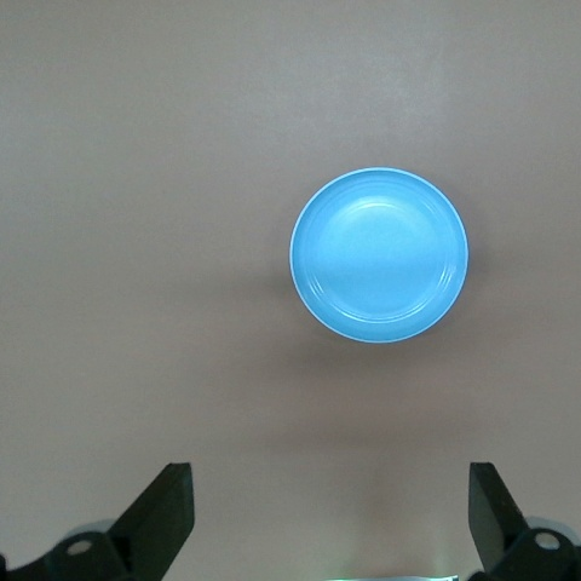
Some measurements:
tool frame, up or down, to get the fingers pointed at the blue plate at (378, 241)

up

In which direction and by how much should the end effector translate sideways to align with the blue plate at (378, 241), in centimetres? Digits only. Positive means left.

-2.8

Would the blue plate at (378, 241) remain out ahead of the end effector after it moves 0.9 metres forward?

no

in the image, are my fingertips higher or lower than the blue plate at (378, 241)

lower

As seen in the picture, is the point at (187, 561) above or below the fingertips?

below

